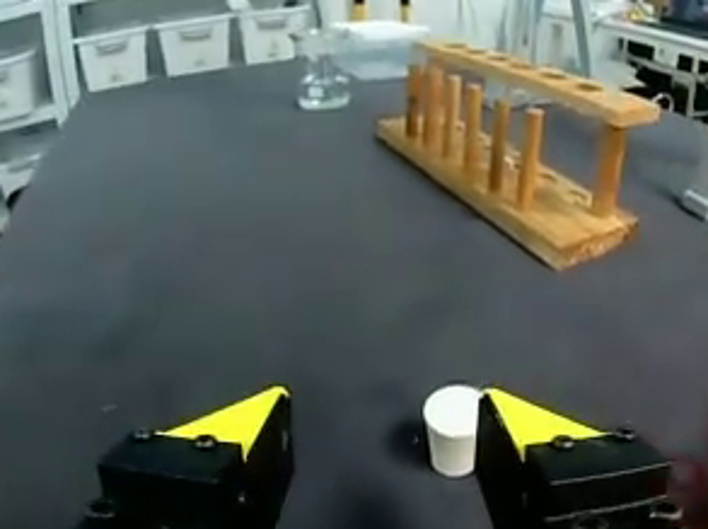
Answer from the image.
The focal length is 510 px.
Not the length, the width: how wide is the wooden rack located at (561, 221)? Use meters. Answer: Roughly 0.099 meters.
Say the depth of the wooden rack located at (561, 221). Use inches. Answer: Roughly 11.0 inches.
